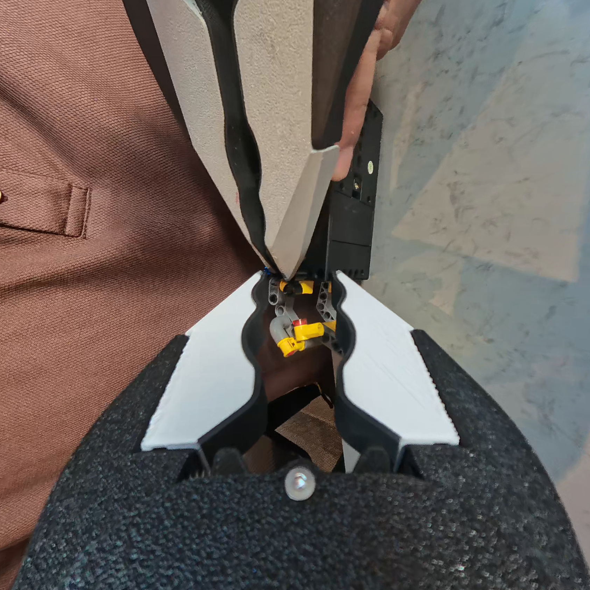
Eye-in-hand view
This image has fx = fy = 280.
Tell me which of pixel (501, 402) and pixel (235, 151) is more distant from the lens. pixel (501, 402)
How far does the camera sit from pixel (406, 389)? I need it in centimetres. No need to be exact. Number only. 7
How far does pixel (384, 238) lie from the point of view of this shot? I need it in centimetres. No need to be exact. Number only. 19
Determine whether pixel (310, 13) is positioned at a distance of less than 16 centimeters from the camera. Return a boolean. True
Tell me if pixel (231, 62) is beyond 16 centimeters from the camera. Return a boolean. False
I want to know how far pixel (190, 44) is from the camera. I need it in centimetres. No need to be exact. Number only. 9
